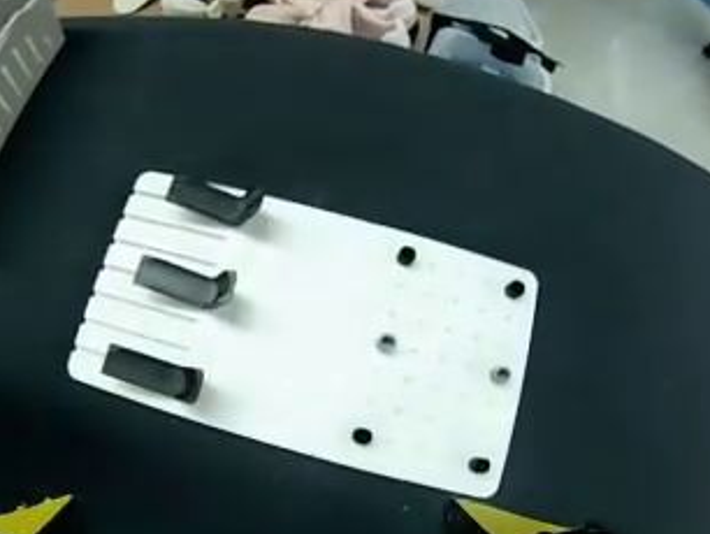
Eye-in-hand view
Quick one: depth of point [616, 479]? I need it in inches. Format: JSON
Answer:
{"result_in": 12.1}
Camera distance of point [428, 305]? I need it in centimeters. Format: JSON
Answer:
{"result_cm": 32.4}
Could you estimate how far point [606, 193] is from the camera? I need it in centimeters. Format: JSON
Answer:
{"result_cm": 38.5}
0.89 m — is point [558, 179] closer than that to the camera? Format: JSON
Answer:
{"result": true}
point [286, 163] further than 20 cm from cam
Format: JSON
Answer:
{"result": true}
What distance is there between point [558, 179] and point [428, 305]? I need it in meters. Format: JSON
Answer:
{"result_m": 0.167}
